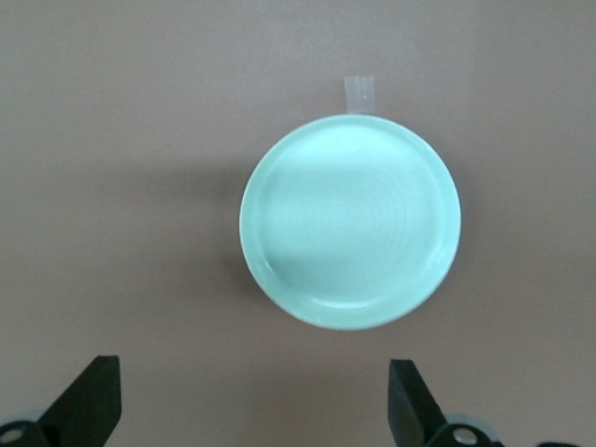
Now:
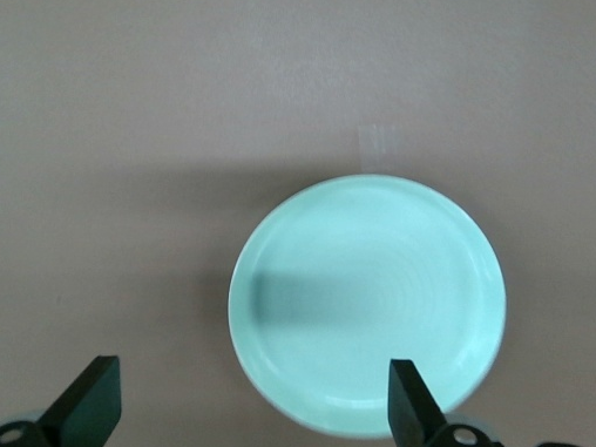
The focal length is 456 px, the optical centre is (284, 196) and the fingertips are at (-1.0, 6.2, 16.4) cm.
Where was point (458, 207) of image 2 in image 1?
[424, 141]
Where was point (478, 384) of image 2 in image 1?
[441, 282]
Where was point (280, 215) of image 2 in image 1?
[280, 149]
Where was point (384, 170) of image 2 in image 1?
[365, 112]
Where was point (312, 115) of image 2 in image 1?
[307, 68]
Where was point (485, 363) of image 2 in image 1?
[445, 267]
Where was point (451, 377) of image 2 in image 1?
[419, 279]
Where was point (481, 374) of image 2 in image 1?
[443, 275]
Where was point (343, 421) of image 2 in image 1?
[332, 318]
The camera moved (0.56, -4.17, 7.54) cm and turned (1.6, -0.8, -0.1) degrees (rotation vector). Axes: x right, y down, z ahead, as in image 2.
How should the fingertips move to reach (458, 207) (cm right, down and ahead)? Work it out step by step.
Match in image 1: (424, 141)
Lens distortion: small
Corrected for the turn = (424, 141) rotated by (-1.6, 0.8, 0.1) degrees = (431, 154)
Shift in y = 154 − 207 = -53 px
Pixels from centre = 154 − 196 = -42 px
Depth = (focal length × move down − pixels from centre × move ahead) / shift = (456 × (-4.17) − (-42) × 7.54) / (-53) = (-1901.52 − (-316.68)) / (-53) = -1584.84 / (-53) = 29.9 cm
Right of the camera = (x − centre x) × depth / focal length = (458 − 284) × 29.9 / 456 = 11.4 cm
Down from the camera = (y − centre y) × depth / focal length = (207 − 196) × 29.9 / 456 = 0.7 cm
From the fingertips = (right, down, depth) − fingertips = (11.4, 0.7, 29.9) − (-1.0, 6.2, 16.4) = (12.4, -5.5, 13.5) cm
Would closing now pinch that exact spot? no
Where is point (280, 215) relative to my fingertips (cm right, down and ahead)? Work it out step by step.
Match in image 1: (280, 149)
Lens distortion: small
Corrected for the turn = (280, 149) rotated by (-1.6, 0.8, 0.1) degrees = (286, 162)
Shift in y = 162 − 215 = -53 px
Pixels from centre = 162 − 196 = -34 px
Depth = (focal length × move down − pixels from centre × move ahead) / shift = (456 × (-4.17) − (-34) × 7.54) / (-53) = (-1901.52 − (-256.36)) / (-53) = -1645.16 / (-53) = 31.0 cm
Right of the camera = (x − centre x) × depth / focal length = (280 − 284) × 31.0 / 456 = -0.3 cm
Down from the camera = (y − centre y) × depth / focal length = (215 − 196) × 31.0 / 456 = 1.3 cm
From the fingertips = (right, down, depth) − fingertips = (-0.3, 1.3, 31.0) − (-1.0, 6.2, 16.4) = (0.7, -4.9, 14.6) cm
Would closing now pinch that exact spot? no
